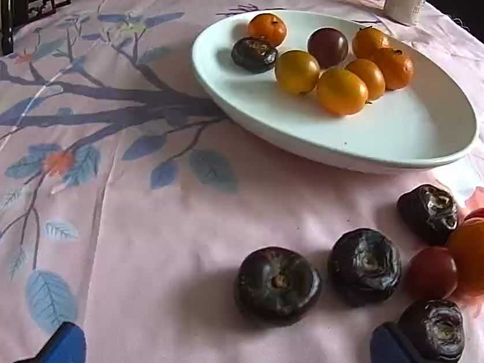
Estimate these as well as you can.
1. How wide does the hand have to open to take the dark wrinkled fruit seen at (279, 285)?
Just about 40 mm.
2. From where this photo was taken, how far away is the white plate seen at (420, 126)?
Approximately 270 mm.
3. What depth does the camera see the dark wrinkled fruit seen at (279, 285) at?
Looks like 161 mm.
